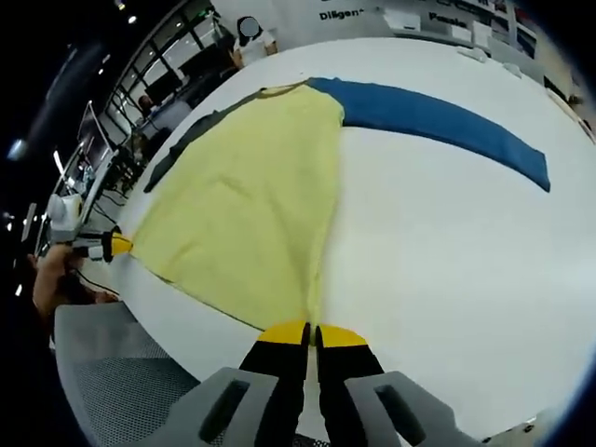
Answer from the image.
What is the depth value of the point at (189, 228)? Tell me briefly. The z-distance from the camera to the point at (189, 228) is 8.3 in.
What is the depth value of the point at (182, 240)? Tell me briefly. The z-distance from the camera to the point at (182, 240) is 8.0 in.
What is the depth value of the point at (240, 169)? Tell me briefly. The z-distance from the camera to the point at (240, 169) is 8.8 in.
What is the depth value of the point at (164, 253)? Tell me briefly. The z-distance from the camera to the point at (164, 253) is 8.2 in.
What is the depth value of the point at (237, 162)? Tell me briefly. The z-distance from the camera to the point at (237, 162) is 9.2 in.
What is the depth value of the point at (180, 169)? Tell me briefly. The z-distance from the camera to the point at (180, 169) is 11.7 in.
